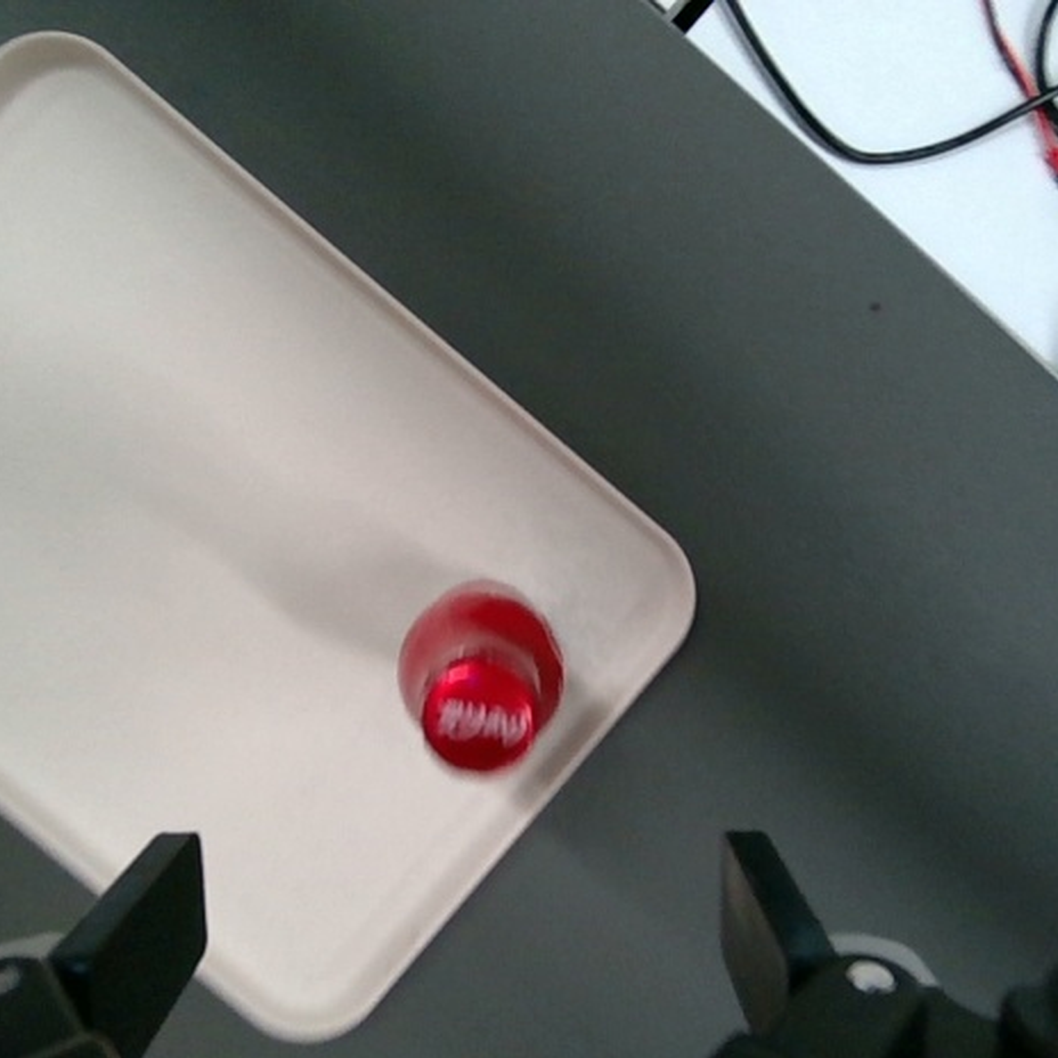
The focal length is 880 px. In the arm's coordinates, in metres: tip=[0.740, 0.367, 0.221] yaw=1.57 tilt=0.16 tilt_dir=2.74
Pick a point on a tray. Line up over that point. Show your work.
Tray: at (110, 525)
Spot straight below the gripper: (454, 757)
Gap right in the picture ≈ -0.147 m
Gap up in the picture ≈ 0.071 m
Picture right, in the arm's axes = (cos(yaw), sin(yaw)) = (cos(1.57), sin(1.57)) = (0.001, 1.000)
Picture up, in the arm's axes = (-sin(yaw), cos(yaw)) = (-1.000, 0.001)
Move = gap right × picture right + gap up × picture up = -0.147 × (0.001, 1.000) + 0.071 × (-1.000, 0.001) = (-0.071, -0.147) m
Goal = tip + move = (0.740, 0.367) + (-0.071, -0.147) = (0.669, 0.220) m
Length of the move = √((-0.071)² + (-0.147)²) = 0.163 m
Lined up before moving (within 0.02 m)? 0.163 ≥ 0.02, so no
